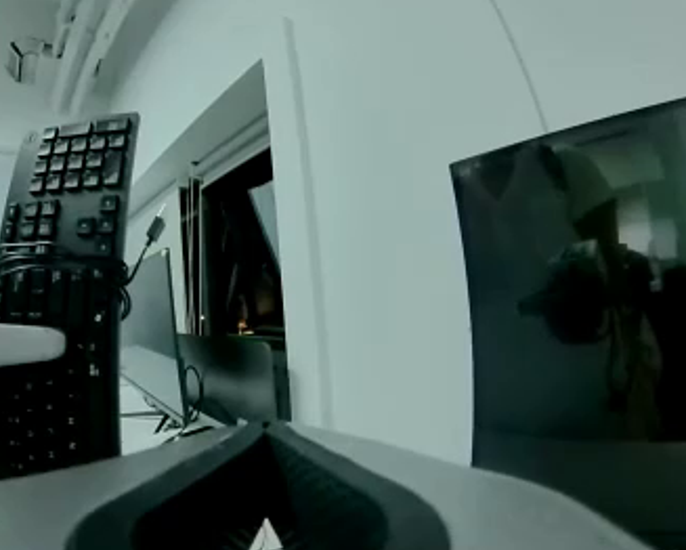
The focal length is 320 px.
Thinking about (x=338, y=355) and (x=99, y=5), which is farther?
(x=99, y=5)

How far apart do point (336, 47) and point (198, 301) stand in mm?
1179

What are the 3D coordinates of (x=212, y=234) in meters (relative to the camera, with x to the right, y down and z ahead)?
(-0.613, -0.198, 1.401)

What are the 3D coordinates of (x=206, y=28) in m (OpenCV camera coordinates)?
(-0.502, -1.013, 0.994)

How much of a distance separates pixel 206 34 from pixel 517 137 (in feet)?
3.991

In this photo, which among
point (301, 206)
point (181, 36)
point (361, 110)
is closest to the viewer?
point (361, 110)

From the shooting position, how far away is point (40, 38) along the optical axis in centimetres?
141.7

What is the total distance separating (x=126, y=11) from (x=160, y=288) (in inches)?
71.88

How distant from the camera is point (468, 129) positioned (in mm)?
504

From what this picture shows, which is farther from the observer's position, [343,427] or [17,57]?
[17,57]

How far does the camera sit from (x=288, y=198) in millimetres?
722

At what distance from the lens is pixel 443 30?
507mm

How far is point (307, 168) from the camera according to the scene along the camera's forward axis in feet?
2.312

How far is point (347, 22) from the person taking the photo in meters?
0.627

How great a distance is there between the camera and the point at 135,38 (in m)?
1.618

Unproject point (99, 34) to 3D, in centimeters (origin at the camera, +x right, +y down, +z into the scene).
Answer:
(-139.0, -149.7, 124.9)

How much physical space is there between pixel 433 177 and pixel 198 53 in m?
1.134

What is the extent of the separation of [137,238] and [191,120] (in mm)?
1134

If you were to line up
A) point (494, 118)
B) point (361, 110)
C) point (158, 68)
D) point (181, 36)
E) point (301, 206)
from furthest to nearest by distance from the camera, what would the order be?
point (158, 68), point (181, 36), point (301, 206), point (361, 110), point (494, 118)

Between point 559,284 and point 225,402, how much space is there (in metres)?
0.765

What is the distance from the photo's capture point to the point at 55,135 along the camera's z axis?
0.205 m

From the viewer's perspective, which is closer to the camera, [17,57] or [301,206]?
[301,206]

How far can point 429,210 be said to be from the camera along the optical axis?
1.813ft
